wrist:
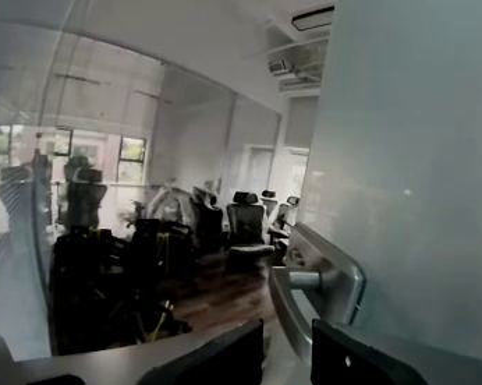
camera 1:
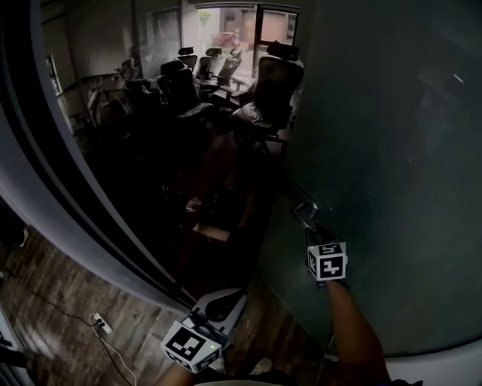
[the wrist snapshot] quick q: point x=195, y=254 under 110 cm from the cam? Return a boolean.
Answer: False
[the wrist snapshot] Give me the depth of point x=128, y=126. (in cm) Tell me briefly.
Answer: It's roughly 257 cm from the lens.
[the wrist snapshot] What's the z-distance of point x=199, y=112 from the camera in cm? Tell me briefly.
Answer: Depth: 314 cm.
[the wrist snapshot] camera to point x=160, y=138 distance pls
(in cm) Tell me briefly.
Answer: That's 288 cm.
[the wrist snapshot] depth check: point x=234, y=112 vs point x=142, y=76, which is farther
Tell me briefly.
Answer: I'd go with point x=234, y=112.
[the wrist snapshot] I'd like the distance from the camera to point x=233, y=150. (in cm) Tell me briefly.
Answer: Estimated at 370 cm.
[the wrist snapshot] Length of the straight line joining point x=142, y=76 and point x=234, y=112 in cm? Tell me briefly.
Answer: Roughly 153 cm in a straight line.
